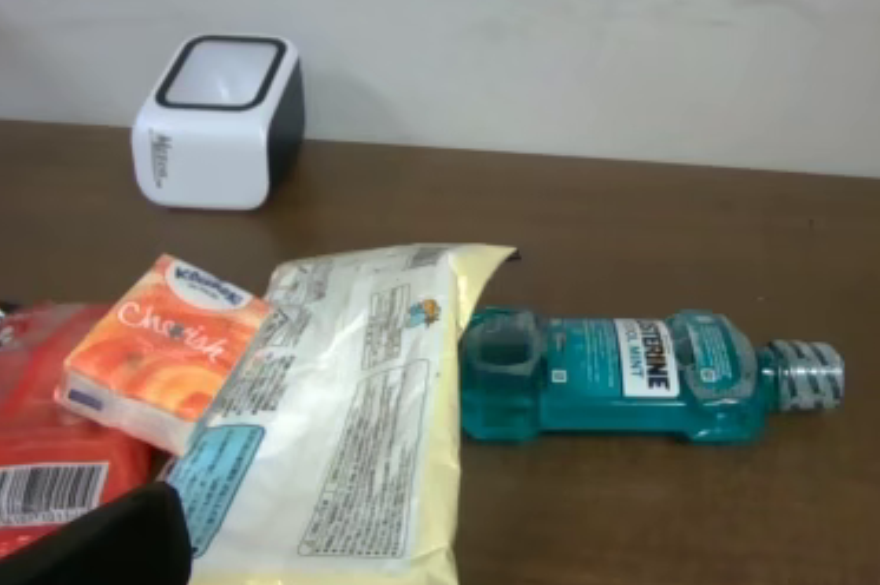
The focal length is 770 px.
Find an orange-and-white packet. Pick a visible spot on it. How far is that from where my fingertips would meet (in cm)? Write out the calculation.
Where the fingertips would meet: pixel (553, 525), depth ≈ 9.5 cm
Orange-and-white packet: pixel (154, 357), depth ≈ 30.9 cm
Forward = object depth − fingertip depth = 30.9 − 9.5 = 21.4 cm
Right of the fingertips ≈ -16.2 cm
Down from the fingertips ≈ 1.1 cm
Total distance = √(forward² + right² + down²) = √(21.4² + (-16.2)² + 1.1²) = 26.9 cm
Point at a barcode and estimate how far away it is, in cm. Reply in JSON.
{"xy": [24, 496], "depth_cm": 26.3}
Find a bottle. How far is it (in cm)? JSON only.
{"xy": [638, 376], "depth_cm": 33.4}
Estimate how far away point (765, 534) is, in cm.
30.3
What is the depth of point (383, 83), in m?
0.614
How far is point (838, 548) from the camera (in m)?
0.299
